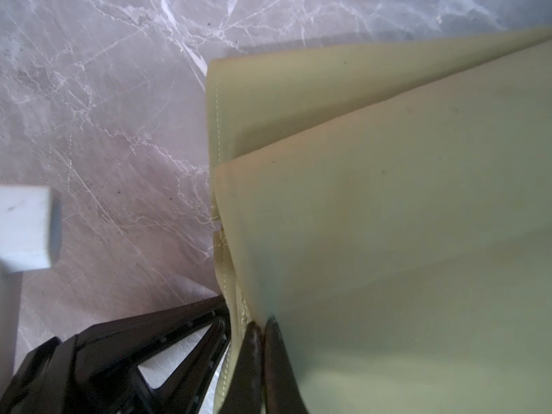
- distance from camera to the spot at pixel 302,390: 4.2 inches.
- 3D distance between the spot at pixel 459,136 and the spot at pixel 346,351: 4.2 inches.
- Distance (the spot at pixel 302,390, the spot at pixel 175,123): 6.3 inches.
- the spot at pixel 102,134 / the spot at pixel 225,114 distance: 3.9 inches.
